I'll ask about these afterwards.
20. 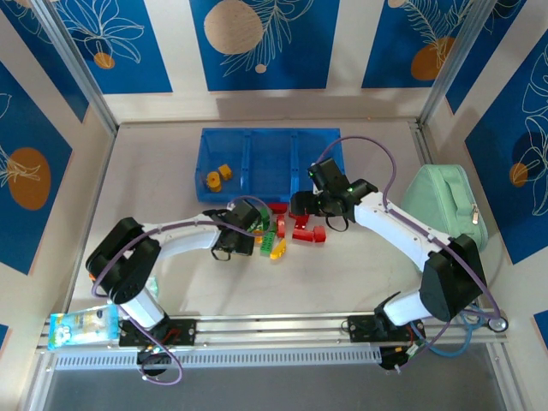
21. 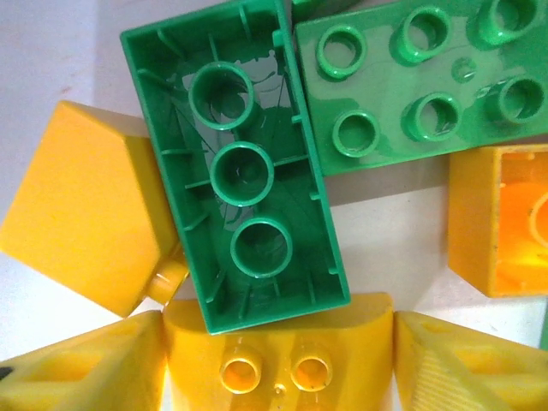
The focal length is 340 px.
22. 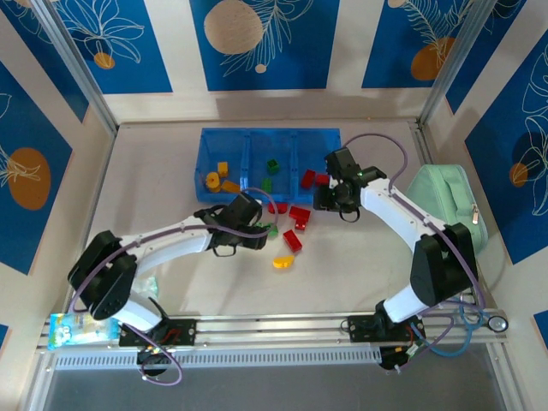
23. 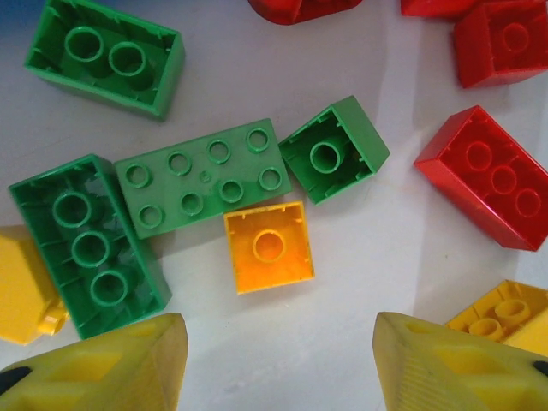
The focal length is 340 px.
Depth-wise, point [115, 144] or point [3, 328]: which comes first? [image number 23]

Point [3, 328] sits closer.

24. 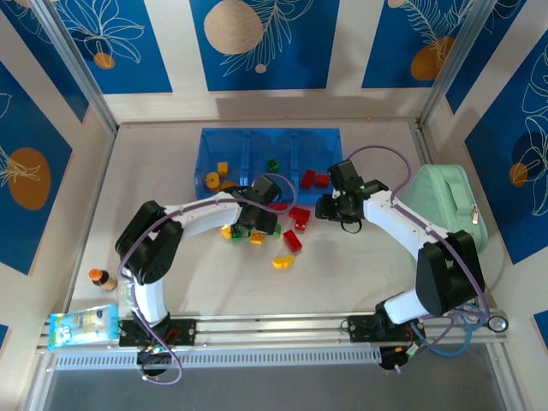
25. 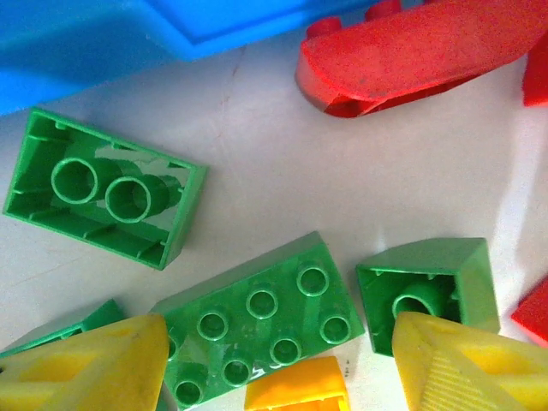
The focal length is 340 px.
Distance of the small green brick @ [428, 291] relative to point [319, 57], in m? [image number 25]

Just about 0.070 meters.

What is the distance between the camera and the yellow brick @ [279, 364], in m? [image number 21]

Depth: 0.080 meters.

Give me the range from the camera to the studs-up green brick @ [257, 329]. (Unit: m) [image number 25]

It's 0.100 meters away.

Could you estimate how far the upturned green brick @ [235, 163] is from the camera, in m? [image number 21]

I'd say 0.076 meters.

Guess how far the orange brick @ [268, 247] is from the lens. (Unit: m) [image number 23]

Roughly 0.134 meters.

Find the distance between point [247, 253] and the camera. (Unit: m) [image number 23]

Estimated at 0.132 meters.

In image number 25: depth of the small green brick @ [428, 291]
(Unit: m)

It's 0.095 meters away.

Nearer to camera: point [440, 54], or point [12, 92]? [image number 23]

Pretty sure it's point [12, 92].

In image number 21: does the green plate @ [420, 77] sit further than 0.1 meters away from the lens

No.

